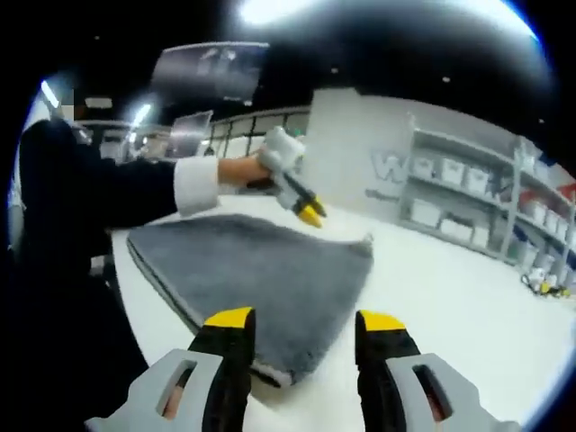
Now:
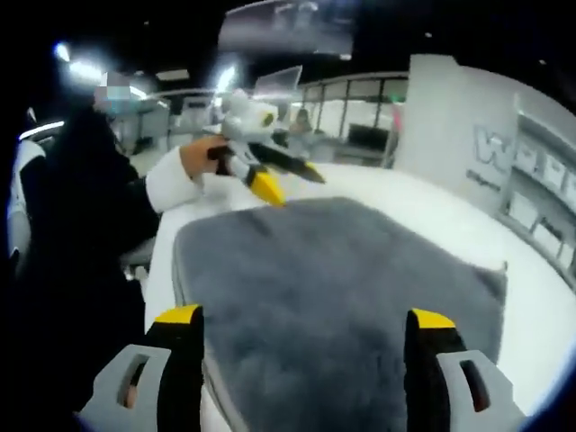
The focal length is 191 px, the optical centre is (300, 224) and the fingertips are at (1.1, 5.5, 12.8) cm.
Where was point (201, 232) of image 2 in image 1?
[147, 235]
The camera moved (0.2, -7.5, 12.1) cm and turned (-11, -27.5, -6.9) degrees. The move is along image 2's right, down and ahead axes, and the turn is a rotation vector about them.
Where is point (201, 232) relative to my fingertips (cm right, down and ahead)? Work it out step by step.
Same point in image 1: (147, 235)
Lens distortion: too large to triangulate
Estimated depth ≈ 19.0 cm
Right of the camera ≈ -11.0 cm
Down from the camera ≈ 0.9 cm
Offset = (right, down, depth) - fingertips = (-11.0, 0.9, 19.0) - (1.1, 5.5, 12.8) = (-12.1, -4.6, 6.2) cm
If I closed now, would that point be between the fingertips? no
